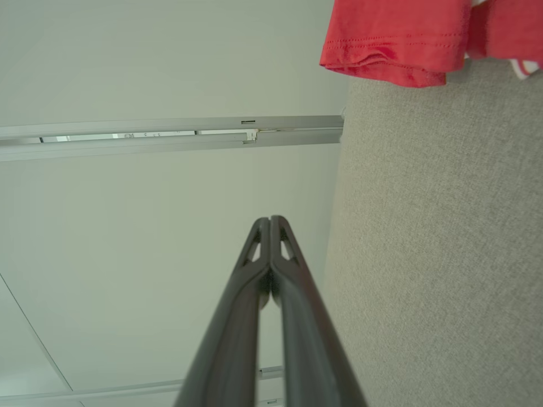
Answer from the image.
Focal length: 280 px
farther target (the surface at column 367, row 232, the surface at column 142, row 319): the surface at column 142, row 319
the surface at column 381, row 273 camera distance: 32 cm
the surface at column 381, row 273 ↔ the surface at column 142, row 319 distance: 73 cm
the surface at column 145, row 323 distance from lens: 79 cm
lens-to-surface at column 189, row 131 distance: 58 cm
